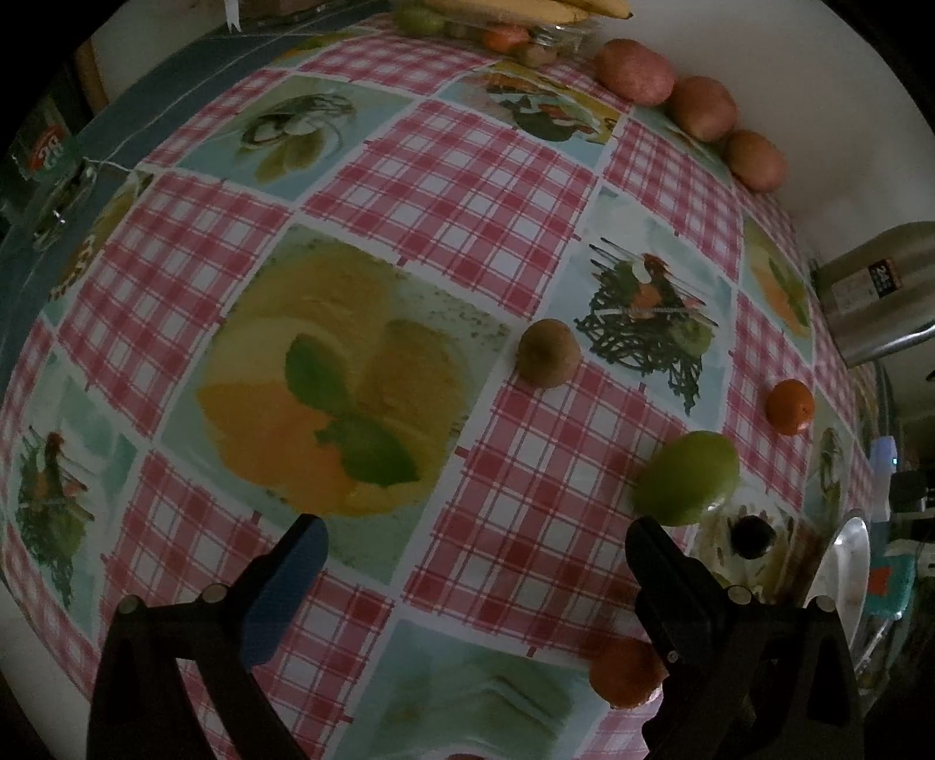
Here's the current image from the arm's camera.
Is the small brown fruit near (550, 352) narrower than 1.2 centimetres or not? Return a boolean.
False
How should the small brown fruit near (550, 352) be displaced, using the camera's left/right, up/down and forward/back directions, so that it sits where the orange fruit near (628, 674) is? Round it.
3 centimetres to the right, 13 centimetres down, 2 centimetres back
